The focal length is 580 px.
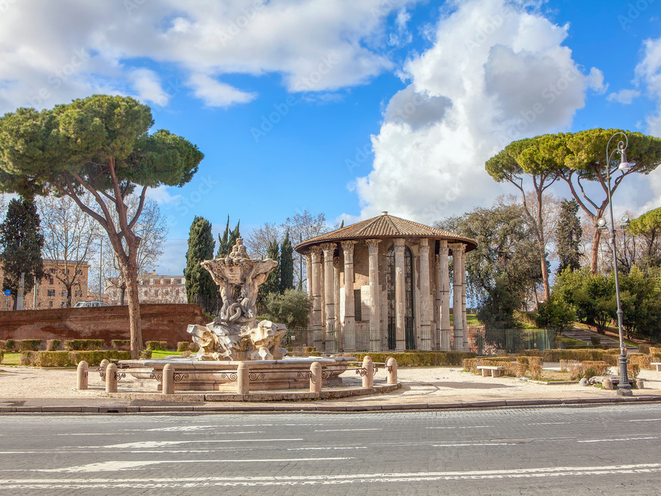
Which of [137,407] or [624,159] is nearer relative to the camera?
[137,407]

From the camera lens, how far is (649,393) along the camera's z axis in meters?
16.4

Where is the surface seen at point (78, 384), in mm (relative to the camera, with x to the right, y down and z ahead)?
(-7282, 3955, 16877)

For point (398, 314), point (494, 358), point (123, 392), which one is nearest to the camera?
point (123, 392)

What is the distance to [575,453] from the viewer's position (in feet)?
24.5

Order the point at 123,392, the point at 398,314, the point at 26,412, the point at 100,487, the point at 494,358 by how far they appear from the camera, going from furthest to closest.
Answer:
1. the point at 398,314
2. the point at 494,358
3. the point at 123,392
4. the point at 26,412
5. the point at 100,487

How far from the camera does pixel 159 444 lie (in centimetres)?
847

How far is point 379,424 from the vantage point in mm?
10873

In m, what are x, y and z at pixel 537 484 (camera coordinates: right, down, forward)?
(2.11, 2.40, 5.88)

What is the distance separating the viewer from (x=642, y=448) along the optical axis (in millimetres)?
7891

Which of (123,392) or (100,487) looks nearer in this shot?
(100,487)

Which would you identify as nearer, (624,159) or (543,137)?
(624,159)

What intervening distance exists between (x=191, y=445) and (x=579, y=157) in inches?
1658

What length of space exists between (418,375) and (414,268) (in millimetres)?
12920

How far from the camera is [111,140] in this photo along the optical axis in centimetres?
2934

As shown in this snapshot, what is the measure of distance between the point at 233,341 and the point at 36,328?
25.1 metres

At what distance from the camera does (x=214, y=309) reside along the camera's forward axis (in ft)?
153

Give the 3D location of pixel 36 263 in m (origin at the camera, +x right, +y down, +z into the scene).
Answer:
(-21.54, 1.15, 42.77)

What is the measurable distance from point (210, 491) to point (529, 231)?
45.0m

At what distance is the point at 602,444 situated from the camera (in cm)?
819

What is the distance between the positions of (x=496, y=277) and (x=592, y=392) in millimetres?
28252

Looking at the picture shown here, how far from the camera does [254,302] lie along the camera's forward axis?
716 inches

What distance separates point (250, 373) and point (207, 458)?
27.4ft
